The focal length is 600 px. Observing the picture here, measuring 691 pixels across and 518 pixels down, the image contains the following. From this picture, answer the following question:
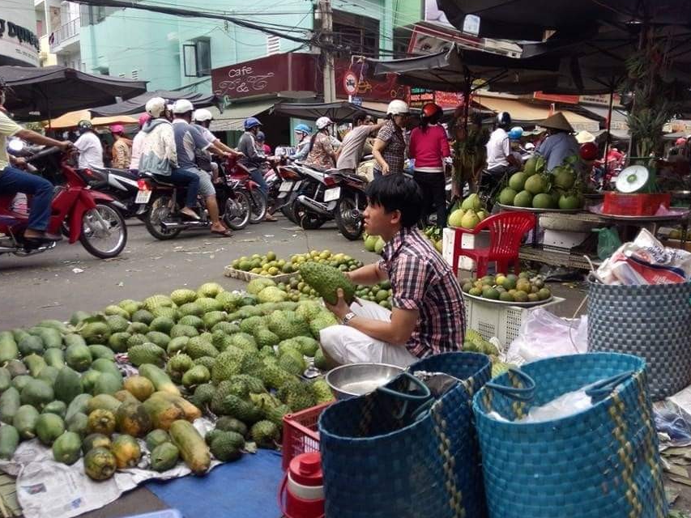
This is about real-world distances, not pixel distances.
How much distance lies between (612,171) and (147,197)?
11425 millimetres

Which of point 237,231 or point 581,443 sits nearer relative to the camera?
point 581,443

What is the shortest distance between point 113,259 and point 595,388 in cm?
709

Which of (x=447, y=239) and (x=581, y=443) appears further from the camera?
(x=447, y=239)

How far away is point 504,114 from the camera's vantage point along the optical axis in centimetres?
1048

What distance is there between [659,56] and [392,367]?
4.61 metres

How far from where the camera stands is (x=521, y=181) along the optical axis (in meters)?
6.44

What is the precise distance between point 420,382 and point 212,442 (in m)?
1.35

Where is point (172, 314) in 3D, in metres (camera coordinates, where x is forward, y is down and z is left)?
(4.57, 0.42, 1.32)

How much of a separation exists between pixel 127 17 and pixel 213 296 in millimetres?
23919

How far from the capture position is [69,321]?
4.75 m

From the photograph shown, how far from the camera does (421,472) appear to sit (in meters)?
1.82

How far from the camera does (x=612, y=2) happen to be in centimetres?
584

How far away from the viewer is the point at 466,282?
496cm

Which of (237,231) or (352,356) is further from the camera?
(237,231)

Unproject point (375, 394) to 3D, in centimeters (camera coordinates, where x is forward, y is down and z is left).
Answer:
(215, 49, -11)

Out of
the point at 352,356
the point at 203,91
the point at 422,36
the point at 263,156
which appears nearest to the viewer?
the point at 352,356

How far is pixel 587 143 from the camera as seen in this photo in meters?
8.24

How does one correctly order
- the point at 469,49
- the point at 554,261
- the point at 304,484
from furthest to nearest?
1. the point at 469,49
2. the point at 554,261
3. the point at 304,484

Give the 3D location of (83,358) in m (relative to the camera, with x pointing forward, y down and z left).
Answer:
(3.65, 0.61, 1.60)

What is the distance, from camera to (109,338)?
13.6 feet

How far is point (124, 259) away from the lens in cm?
788

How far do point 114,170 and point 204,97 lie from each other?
5406mm
